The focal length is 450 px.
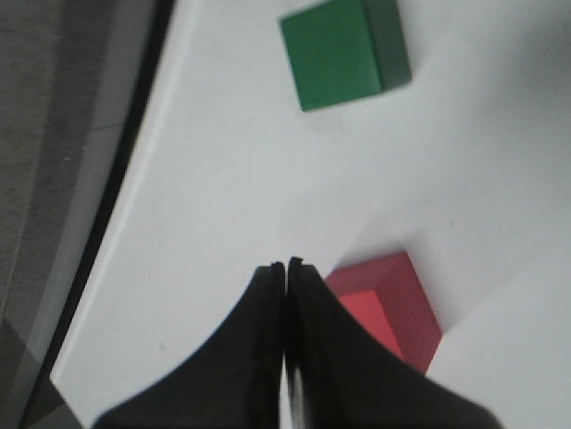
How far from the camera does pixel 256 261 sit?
375mm

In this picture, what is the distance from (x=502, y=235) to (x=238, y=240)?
0.20 meters

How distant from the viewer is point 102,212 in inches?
17.18

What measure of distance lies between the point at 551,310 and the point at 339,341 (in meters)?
0.23

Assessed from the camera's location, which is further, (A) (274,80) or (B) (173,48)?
(B) (173,48)

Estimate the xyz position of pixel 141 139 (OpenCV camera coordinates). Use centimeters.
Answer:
(-13.0, -6.7, 40.5)

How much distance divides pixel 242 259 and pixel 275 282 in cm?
27.4

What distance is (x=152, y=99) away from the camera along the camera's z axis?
378 mm

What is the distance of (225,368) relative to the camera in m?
0.07

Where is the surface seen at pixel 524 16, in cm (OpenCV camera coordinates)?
(11.8, -9.8, 22.2)

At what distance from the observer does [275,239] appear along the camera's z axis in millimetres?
356

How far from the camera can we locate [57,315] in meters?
0.52

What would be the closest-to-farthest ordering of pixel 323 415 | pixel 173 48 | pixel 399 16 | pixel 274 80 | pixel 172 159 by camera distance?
pixel 323 415, pixel 399 16, pixel 274 80, pixel 173 48, pixel 172 159

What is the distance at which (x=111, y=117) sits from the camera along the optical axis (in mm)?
344

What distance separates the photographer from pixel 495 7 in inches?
8.93

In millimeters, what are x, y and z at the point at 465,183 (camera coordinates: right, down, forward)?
(104, -18, 263)

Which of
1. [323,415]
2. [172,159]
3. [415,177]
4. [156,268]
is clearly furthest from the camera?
[156,268]

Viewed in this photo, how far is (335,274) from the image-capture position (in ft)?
1.06

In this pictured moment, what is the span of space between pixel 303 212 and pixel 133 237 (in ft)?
0.69

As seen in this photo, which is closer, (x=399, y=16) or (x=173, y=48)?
(x=399, y=16)

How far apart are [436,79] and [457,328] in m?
0.15

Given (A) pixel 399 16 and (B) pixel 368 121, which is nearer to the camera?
(A) pixel 399 16

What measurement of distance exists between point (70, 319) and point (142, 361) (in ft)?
0.40
